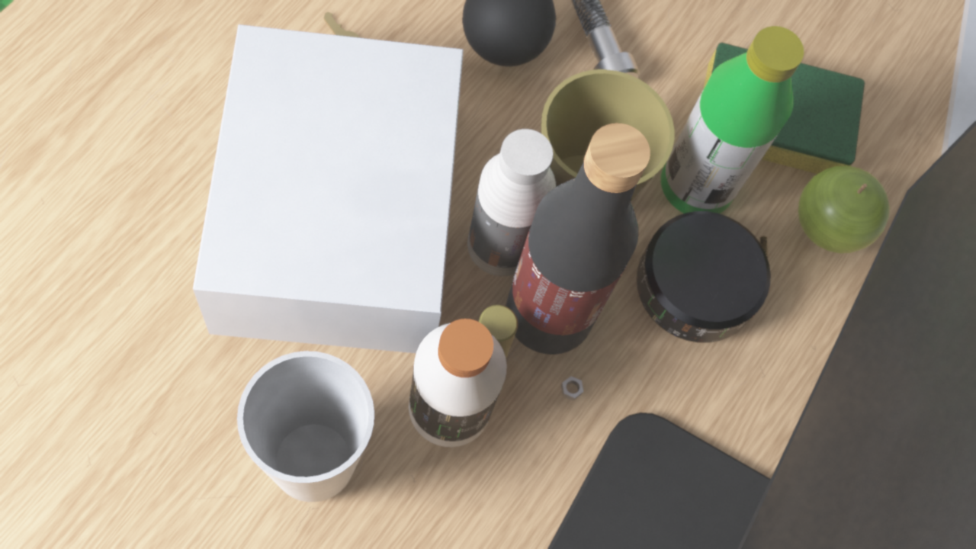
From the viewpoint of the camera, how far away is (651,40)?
0.880 m

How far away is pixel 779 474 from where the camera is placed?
24.30 inches

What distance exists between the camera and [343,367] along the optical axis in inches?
25.51

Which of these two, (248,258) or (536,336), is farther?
(536,336)

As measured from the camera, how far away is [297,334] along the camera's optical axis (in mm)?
748

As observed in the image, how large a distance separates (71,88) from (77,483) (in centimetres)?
27.7

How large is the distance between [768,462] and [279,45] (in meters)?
0.415

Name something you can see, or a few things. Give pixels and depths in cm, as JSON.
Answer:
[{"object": "nut", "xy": [575, 382], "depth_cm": 76.8}, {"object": "box", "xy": [331, 191], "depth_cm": 71.7}]

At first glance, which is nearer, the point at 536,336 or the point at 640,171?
the point at 640,171

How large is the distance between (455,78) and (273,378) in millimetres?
232

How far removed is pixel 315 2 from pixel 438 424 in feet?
1.128

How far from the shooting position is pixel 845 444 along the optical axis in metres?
0.520

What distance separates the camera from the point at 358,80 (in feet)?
2.454

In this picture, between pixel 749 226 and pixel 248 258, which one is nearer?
pixel 248 258

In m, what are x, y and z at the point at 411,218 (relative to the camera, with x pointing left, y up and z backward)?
(0.047, 0.034, -0.716)

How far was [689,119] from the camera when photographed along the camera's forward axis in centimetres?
76.5

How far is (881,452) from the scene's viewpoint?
0.462 metres

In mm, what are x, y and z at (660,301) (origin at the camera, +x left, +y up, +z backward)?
(-113, -18, -766)
